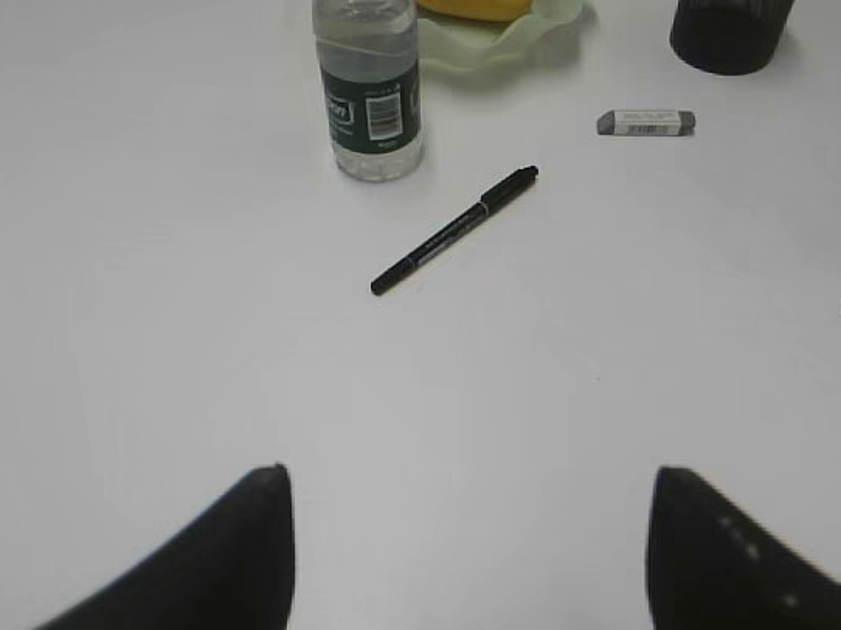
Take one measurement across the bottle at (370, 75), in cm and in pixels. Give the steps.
Physical size ≈ 5.6 cm
Endpoints: (322, 78), (418, 73)
Apparent size = √((418 − 322)² + (78 − 73)²) = 96 px
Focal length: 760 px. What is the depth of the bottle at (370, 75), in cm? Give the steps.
Depth = focal length × physical size ÷ apparent size = 760 × 5.6 ÷ 96 = 44.3 cm
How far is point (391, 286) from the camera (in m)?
0.447
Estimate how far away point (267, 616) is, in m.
0.107
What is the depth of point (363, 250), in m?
0.464
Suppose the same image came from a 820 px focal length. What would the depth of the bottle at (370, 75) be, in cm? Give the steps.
Depth = focal length × physical size ÷ apparent size = 820 × 5.6 ÷ 96 = 47.8 cm
